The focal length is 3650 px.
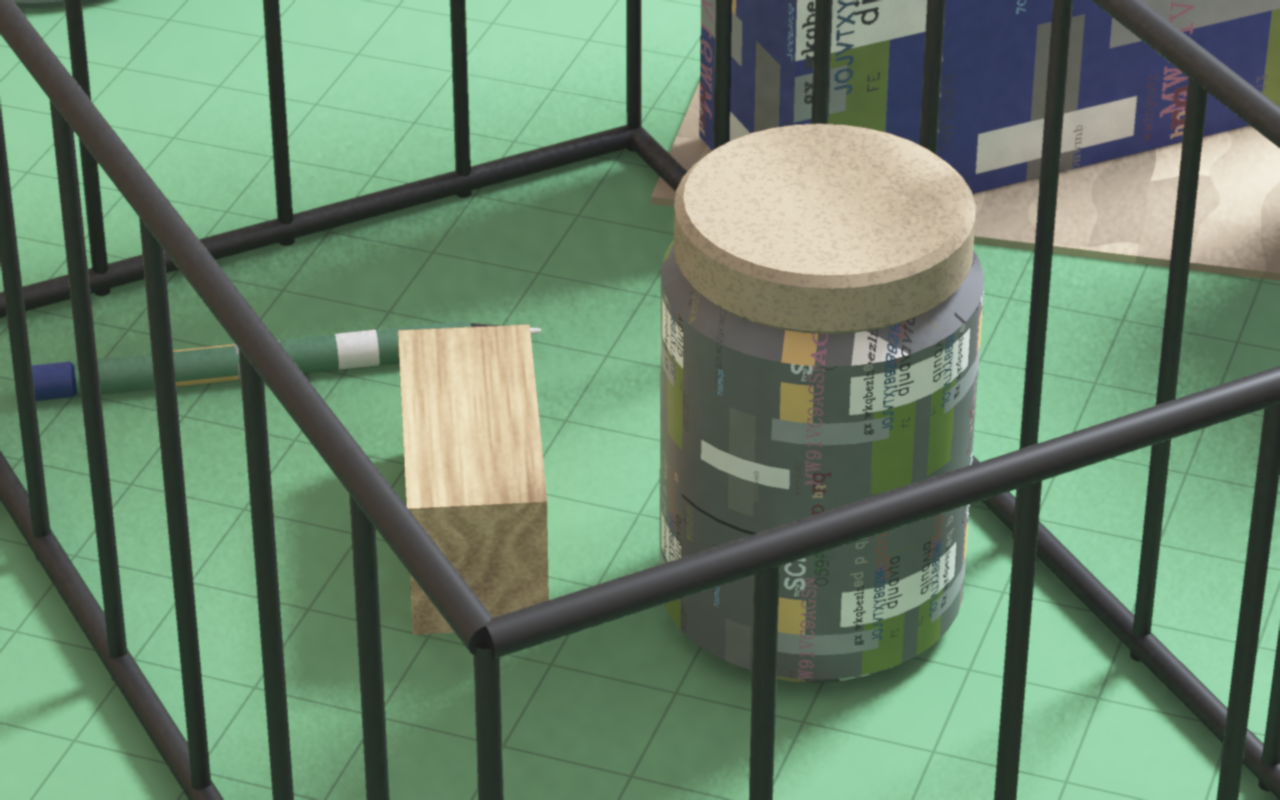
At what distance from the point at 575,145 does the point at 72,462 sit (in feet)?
0.608

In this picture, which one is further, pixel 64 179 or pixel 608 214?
pixel 608 214

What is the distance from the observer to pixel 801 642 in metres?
0.819

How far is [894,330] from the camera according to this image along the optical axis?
2.554 ft

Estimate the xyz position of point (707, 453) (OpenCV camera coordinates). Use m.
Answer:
(0.015, 0.012, 0.801)

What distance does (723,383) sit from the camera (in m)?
0.787

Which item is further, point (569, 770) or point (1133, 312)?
point (1133, 312)

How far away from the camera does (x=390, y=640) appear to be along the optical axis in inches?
33.28

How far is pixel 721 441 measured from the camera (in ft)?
2.611

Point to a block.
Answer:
(476, 463)

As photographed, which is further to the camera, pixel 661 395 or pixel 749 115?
pixel 749 115

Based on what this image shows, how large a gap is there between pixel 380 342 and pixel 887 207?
18.7cm

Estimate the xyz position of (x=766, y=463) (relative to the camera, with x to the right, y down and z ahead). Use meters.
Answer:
(0.027, 0.014, 0.792)

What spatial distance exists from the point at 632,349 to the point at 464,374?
0.084 meters

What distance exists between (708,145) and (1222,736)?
276mm

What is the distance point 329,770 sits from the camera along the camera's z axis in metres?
0.808

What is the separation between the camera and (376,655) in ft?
2.149

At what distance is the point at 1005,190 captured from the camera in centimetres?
100.1
